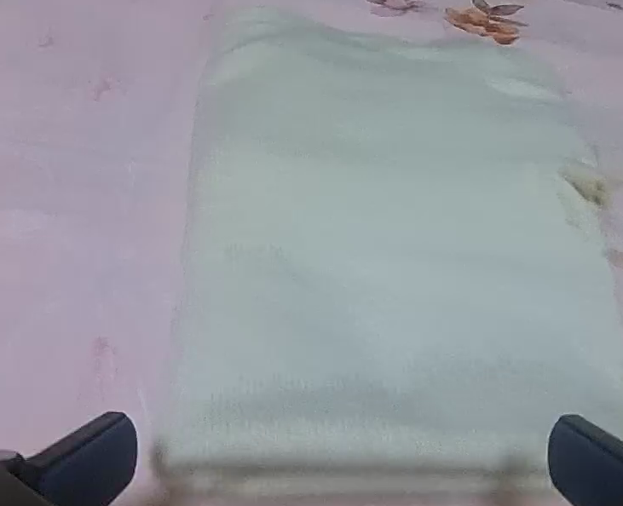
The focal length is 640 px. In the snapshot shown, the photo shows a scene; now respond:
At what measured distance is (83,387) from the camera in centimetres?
22.0

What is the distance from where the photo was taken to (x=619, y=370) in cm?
24.5

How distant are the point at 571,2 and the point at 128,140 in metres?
0.425

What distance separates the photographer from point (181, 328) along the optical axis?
24.2 centimetres

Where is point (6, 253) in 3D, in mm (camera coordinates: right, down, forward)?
(-135, 0, 257)

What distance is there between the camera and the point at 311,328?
24.9cm

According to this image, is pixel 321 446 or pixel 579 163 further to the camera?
pixel 579 163

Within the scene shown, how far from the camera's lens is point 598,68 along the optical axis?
422 mm

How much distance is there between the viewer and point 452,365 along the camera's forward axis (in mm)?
242

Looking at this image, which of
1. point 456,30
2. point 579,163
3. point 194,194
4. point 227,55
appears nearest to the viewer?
point 194,194

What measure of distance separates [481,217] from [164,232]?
149 millimetres

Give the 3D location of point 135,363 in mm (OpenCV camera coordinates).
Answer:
(-66, 41, 229)

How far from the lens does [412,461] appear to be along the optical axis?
21.2 cm

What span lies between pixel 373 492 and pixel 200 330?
0.091 m

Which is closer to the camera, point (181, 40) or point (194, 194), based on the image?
point (194, 194)

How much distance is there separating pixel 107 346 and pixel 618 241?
0.249 metres

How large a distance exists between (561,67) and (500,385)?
27.5 centimetres

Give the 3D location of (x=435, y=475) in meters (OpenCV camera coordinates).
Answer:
(0.043, 0.078, 0.209)

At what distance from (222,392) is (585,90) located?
32.3 centimetres

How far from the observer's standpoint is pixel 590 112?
14.90 inches

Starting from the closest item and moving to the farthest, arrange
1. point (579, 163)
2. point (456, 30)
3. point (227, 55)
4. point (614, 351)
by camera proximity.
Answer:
point (614, 351) → point (579, 163) → point (227, 55) → point (456, 30)

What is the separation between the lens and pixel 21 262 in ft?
0.833

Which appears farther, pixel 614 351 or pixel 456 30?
pixel 456 30
